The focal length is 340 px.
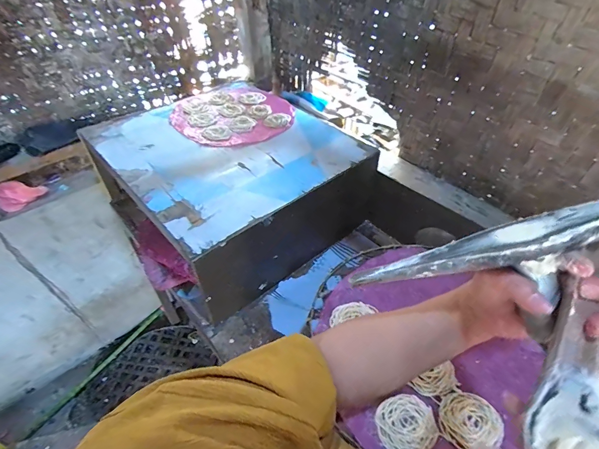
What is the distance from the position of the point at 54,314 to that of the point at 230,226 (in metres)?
1.015

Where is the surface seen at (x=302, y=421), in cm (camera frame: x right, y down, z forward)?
(0.3, 15.7, 26.7)

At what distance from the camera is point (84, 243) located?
1149 millimetres

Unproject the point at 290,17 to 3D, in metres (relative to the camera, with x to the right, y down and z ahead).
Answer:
(-0.030, -0.719, 1.164)

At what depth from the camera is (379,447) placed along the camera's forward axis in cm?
40.5

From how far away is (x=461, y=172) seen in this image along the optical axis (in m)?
0.926

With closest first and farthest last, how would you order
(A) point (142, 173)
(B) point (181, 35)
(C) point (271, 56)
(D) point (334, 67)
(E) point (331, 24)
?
(A) point (142, 173) → (E) point (331, 24) → (B) point (181, 35) → (C) point (271, 56) → (D) point (334, 67)

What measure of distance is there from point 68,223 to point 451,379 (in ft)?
3.730

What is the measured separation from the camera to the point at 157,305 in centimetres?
155.0

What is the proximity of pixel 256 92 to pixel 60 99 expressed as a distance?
1.983 ft

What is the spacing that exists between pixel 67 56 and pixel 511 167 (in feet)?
4.156

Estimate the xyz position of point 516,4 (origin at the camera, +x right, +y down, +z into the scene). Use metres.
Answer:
(0.415, -0.422, 0.642)

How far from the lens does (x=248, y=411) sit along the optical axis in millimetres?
243

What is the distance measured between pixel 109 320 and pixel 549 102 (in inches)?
64.73

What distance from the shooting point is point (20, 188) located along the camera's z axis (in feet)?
3.247

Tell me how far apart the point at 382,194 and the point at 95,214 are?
0.922 m

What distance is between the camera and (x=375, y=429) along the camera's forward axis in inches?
16.60

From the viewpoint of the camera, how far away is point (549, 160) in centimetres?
74.2

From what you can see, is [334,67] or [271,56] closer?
[271,56]

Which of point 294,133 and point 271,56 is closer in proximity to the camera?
point 294,133

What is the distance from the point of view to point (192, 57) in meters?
1.206

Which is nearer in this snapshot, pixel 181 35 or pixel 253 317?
pixel 253 317

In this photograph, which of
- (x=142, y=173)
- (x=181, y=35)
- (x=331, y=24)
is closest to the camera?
(x=142, y=173)
